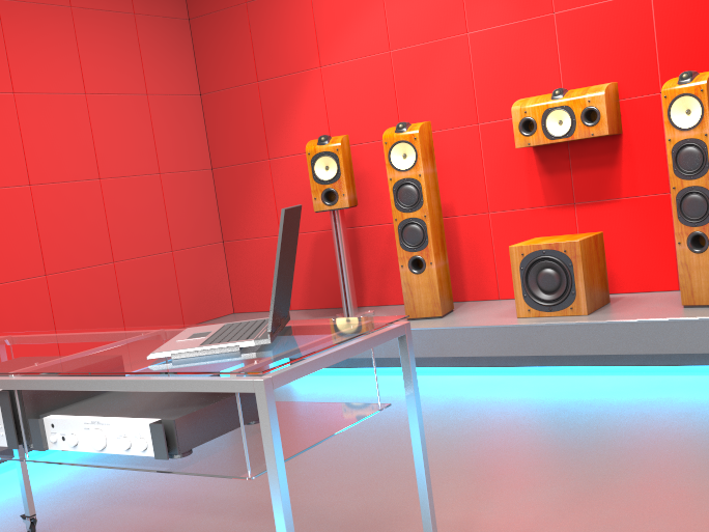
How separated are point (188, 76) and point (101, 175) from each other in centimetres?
108

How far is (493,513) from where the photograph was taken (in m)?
2.68

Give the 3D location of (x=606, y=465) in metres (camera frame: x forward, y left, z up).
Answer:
(2.97, -0.82, -0.65)

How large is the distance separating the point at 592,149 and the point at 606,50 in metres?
0.51

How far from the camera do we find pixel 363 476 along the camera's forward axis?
10.5 feet

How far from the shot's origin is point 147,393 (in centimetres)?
223

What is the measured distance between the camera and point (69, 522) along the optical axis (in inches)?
123

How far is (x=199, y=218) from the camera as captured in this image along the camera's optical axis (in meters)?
6.14

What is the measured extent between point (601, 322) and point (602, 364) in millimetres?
327

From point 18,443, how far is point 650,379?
278 centimetres

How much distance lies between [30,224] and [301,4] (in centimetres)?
211

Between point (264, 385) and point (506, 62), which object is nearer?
point (264, 385)

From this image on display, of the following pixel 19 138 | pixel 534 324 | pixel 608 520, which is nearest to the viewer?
pixel 608 520

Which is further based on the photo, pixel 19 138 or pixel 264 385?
pixel 19 138

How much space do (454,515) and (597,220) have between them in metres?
2.59

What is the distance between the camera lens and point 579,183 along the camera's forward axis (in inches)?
193

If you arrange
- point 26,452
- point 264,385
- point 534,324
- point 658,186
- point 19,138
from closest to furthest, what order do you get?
1. point 264,385
2. point 26,452
3. point 534,324
4. point 658,186
5. point 19,138

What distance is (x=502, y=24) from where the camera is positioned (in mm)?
5019

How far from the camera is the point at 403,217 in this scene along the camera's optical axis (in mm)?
4881

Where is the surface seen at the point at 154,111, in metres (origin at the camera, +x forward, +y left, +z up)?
(5.87, 1.27, 0.98)

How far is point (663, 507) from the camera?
8.38ft

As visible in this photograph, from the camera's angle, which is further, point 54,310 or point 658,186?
point 54,310

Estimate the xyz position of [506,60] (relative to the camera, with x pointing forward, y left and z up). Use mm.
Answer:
(5036, -824, 1112)
